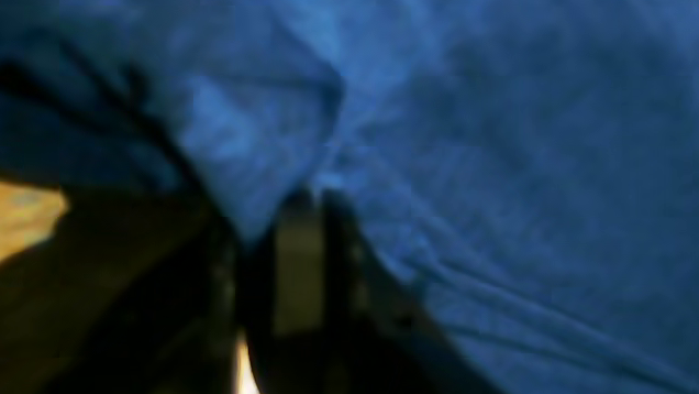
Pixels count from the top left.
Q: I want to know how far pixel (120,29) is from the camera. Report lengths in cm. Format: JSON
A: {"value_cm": 11.3}
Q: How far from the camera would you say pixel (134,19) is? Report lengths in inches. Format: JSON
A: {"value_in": 4.5}
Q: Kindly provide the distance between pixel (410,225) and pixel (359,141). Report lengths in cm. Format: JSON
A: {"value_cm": 2.7}
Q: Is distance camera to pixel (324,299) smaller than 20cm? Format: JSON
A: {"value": true}
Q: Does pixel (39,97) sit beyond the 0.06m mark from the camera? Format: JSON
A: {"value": true}
